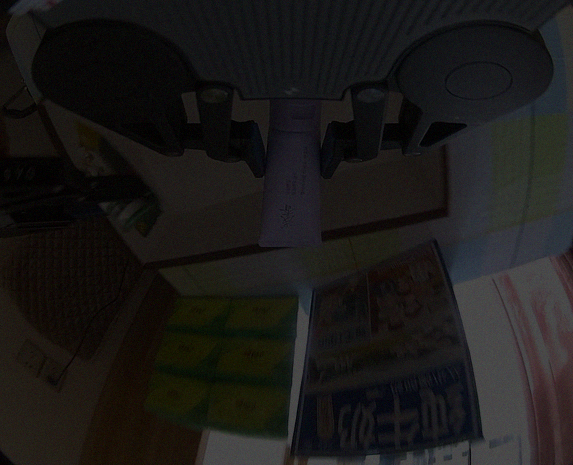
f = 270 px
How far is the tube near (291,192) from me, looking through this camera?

12.9 cm

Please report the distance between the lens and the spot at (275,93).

6.0 cm

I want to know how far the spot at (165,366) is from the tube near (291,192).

43.5 cm

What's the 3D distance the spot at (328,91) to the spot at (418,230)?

33.3 cm

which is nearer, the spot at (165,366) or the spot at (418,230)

The spot at (418,230)

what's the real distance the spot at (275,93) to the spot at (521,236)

46.0 cm

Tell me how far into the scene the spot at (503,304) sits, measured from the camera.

96.3 cm

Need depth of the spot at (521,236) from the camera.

31.7 cm

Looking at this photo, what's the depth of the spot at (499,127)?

22.7 cm

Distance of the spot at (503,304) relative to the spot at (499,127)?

116.8 cm

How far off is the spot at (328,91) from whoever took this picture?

5.8 cm

